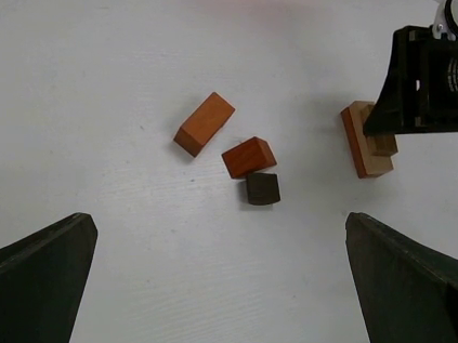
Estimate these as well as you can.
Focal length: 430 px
For a loop over y counting down from height-1 in top-left-origin pixel coordinates, which is reached first, the orange-brown block at (213, 114) or the dark block at (261, 185)?

the dark block

If you crop this photo from the bottom edge upward, is the dark block at (261, 185) the last of the two to be cut away, compared with the orange-brown block at (213, 114)?

no

